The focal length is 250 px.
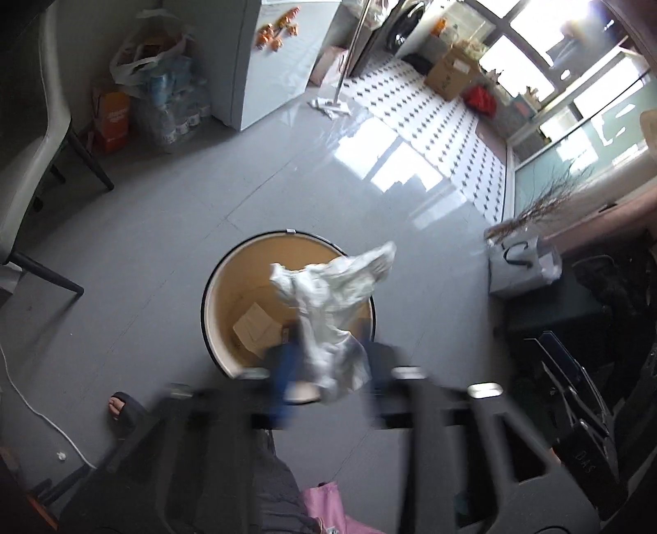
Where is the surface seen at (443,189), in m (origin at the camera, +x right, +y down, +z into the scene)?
(0.611, -0.391, 1.201)

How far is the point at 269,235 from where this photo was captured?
0.356 m

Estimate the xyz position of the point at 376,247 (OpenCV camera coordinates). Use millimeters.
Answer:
(182, -60, 937)

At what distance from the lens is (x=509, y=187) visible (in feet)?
4.869

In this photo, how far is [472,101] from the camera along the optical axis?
1753mm

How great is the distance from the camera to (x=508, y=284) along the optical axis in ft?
3.198

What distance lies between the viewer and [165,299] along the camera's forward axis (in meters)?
0.635

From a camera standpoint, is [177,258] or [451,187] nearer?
[177,258]

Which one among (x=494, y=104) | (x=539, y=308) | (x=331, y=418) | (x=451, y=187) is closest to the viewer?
(x=331, y=418)

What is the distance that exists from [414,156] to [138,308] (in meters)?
1.386

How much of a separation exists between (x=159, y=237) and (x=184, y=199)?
154mm

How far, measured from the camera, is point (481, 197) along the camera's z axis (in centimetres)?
133.3

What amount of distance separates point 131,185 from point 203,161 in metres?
0.295

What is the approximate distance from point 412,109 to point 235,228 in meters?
1.395

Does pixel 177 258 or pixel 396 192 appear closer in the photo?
pixel 177 258

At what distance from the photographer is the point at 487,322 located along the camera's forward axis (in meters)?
1.035

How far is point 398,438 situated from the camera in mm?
712
